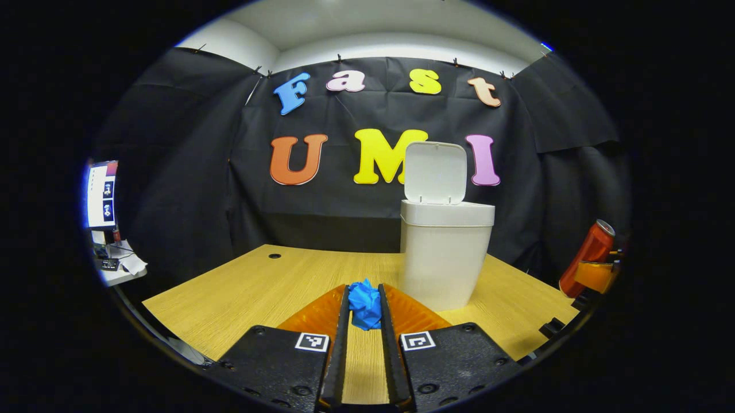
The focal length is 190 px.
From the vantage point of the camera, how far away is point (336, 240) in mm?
774

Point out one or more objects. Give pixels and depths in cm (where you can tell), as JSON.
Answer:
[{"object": "white desktop bin", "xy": [445, 258], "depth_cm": 31.2}, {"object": "screen", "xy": [102, 195]}, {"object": "wooden table", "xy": [258, 292], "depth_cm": 37.0}, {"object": "can", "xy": [589, 255]}]

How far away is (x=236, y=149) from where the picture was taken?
0.739 m

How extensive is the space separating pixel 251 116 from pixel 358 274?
1.044m

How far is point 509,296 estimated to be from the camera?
1.096 feet

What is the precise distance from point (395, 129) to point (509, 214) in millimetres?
718

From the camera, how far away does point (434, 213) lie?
0.305 meters

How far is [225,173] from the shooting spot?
28.09 inches

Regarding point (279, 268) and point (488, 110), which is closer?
point (279, 268)

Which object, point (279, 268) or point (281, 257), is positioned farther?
point (281, 257)

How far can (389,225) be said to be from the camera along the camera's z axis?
2.484ft

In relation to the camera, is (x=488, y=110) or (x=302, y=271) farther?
(x=488, y=110)

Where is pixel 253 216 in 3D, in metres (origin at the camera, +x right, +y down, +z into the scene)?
(-0.544, 0.035, 0.778)

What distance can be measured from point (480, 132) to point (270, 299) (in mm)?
1141

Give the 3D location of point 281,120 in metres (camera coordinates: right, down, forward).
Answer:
(-0.435, -0.528, 0.775)

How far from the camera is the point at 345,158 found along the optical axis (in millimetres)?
782

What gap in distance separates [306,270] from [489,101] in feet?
4.340

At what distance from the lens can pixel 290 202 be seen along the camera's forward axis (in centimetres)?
77.4
